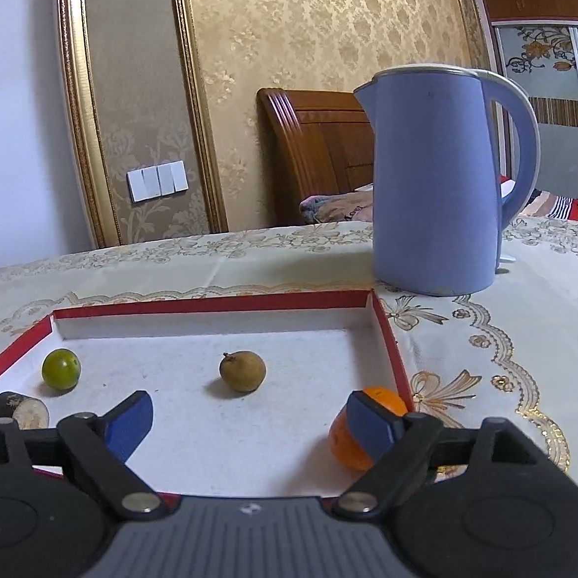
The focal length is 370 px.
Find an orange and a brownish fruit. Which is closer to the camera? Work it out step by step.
Orange: at (346, 449), depth ~ 16.0 cm
Brownish fruit: at (241, 369), depth ~ 24.2 cm
Compare the depths: 16.0 < 24.2
Closer to the camera: orange
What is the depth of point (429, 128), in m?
0.291
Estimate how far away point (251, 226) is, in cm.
127.1
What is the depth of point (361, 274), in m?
0.414
